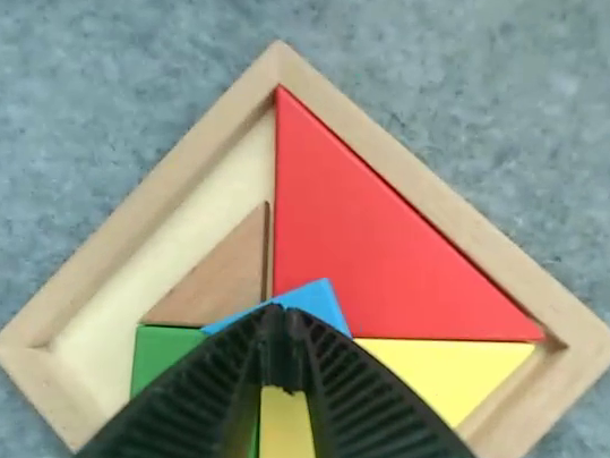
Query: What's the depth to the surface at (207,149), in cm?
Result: 14.1cm
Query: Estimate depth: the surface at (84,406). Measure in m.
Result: 0.141m
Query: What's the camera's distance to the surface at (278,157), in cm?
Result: 13.7cm
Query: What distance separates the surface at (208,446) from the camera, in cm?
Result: 8.3cm
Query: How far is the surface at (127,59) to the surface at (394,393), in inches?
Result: 5.0in
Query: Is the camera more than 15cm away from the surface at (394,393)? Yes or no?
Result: No
